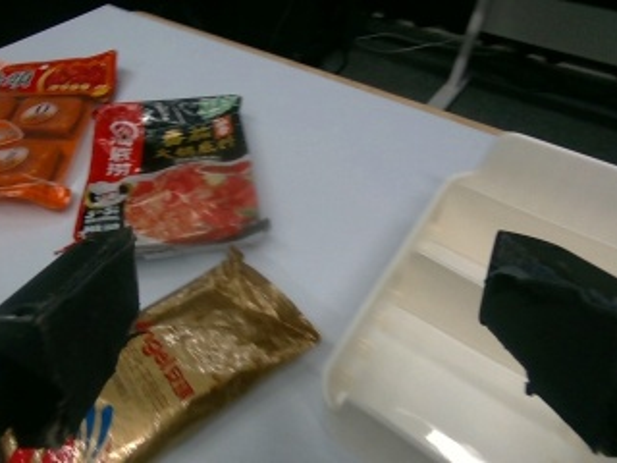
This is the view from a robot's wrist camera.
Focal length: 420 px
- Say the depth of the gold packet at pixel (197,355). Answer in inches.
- ~9.7 in
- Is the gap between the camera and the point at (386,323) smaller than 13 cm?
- nope
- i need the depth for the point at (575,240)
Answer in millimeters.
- ~289 mm
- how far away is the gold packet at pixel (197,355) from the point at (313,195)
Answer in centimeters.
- ~18.7 cm
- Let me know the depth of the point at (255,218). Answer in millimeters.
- ~318 mm
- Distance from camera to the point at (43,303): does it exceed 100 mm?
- nope
